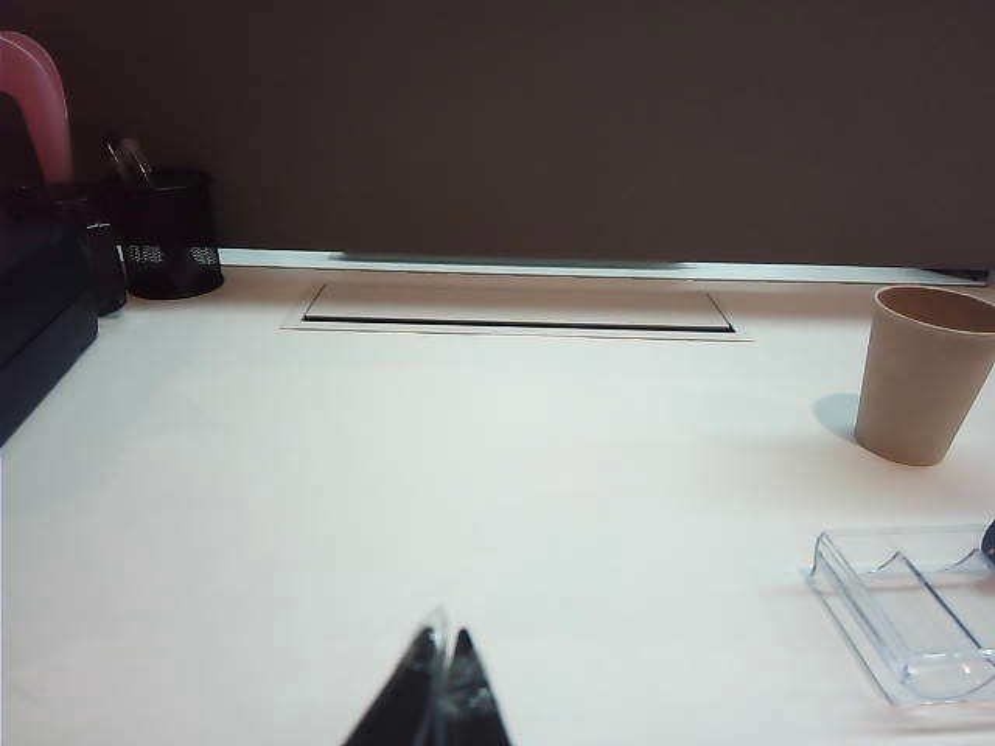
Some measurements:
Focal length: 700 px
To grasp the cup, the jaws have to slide right.
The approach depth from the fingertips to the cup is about twenty-eight centimetres.
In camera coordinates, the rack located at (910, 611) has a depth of thirty-two centimetres.
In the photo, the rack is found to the right of the gripper.
